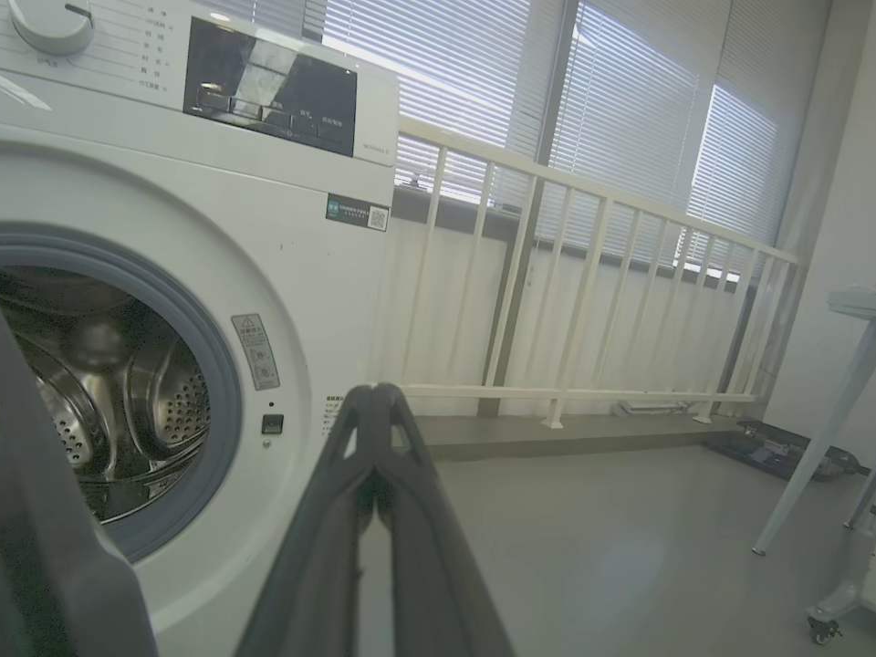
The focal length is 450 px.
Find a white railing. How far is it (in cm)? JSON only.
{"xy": [680, 318], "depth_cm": 178.1}
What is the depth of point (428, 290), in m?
1.44
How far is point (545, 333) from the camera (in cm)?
155.9
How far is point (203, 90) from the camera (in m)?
0.37
